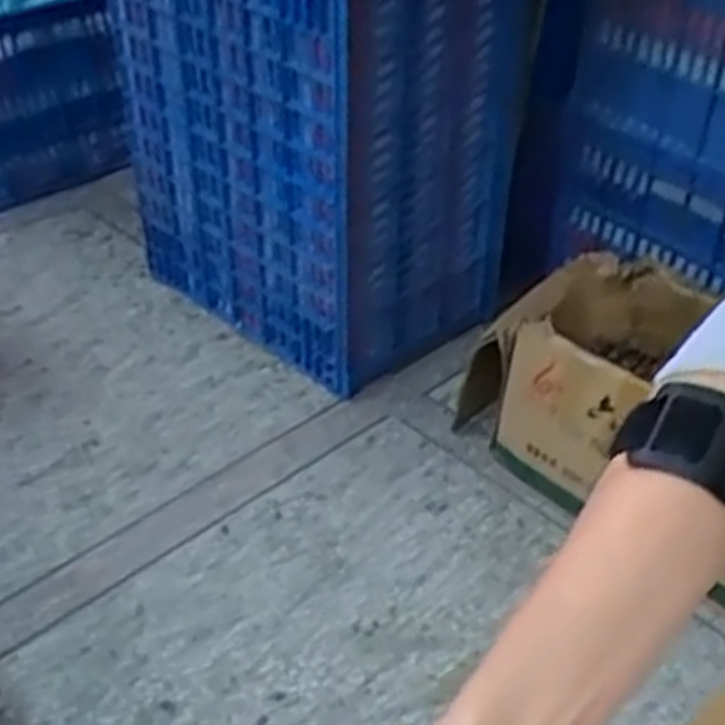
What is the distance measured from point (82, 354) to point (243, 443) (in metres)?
0.394

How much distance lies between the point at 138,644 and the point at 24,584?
0.205 meters

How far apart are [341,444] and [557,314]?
45.7 centimetres

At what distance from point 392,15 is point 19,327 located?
0.971 m

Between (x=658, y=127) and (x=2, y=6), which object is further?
(x=2, y=6)

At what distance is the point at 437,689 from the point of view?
1.373m

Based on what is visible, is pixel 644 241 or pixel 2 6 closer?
pixel 644 241

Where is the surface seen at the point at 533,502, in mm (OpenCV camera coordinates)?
(290, 238, 1684)

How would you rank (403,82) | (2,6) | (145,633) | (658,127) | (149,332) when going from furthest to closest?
(2,6), (149,332), (658,127), (403,82), (145,633)

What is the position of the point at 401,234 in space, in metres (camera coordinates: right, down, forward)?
(0.072, -0.228, 1.839)

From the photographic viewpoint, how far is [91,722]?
51.86 inches

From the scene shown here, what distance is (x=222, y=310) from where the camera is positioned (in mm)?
2071

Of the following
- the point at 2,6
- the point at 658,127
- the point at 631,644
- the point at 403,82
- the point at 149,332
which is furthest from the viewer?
the point at 2,6

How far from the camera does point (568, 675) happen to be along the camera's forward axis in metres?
0.324

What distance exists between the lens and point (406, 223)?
183.6cm

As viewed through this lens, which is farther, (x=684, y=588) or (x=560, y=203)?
(x=560, y=203)

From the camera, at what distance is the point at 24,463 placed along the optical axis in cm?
169.8

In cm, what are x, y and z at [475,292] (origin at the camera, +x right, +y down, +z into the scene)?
(23.2, -14.1, 206.8)

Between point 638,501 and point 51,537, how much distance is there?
1.369 metres

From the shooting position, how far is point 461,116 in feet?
5.966

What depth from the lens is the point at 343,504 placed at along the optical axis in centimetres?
167.1

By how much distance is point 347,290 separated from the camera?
179.5 centimetres

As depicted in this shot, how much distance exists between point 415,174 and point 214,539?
718 millimetres
